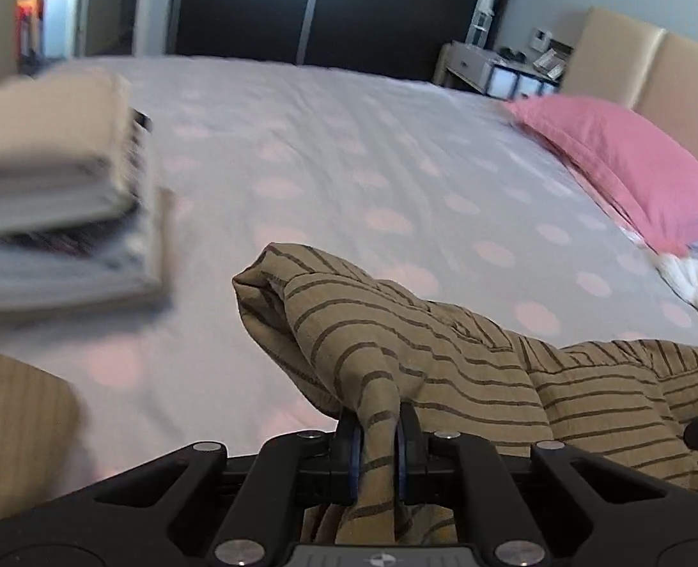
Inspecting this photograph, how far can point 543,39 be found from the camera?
1.76m

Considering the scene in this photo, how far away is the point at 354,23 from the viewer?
1.96 metres

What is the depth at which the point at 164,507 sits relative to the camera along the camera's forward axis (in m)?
0.07

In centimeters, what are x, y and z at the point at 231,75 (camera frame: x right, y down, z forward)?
(-31.8, -54.4, 114.1)

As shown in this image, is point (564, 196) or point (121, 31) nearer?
point (564, 196)

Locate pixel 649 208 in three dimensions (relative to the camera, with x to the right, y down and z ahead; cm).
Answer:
(65.5, -17.1, 88.5)

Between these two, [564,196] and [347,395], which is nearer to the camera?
[347,395]

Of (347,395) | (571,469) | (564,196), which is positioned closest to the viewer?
(571,469)

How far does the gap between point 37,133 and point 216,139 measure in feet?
1.74

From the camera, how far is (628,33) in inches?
48.24

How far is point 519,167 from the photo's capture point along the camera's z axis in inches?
39.90

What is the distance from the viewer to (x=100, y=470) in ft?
0.99

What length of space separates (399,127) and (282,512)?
104.4 cm

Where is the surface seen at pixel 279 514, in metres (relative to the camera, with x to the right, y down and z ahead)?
(-0.011, 0.036, 0.067)

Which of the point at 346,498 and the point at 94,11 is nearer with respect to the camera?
the point at 346,498

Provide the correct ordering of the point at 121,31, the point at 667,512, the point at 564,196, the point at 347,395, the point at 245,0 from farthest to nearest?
the point at 121,31
the point at 245,0
the point at 564,196
the point at 347,395
the point at 667,512

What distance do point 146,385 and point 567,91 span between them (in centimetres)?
173.4

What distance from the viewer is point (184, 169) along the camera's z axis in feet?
2.27

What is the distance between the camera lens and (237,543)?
0.06 m

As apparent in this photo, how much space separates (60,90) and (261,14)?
71.46 inches

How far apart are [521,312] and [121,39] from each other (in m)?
3.25

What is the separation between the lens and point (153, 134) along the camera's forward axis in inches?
30.71

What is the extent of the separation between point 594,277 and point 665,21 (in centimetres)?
116.5
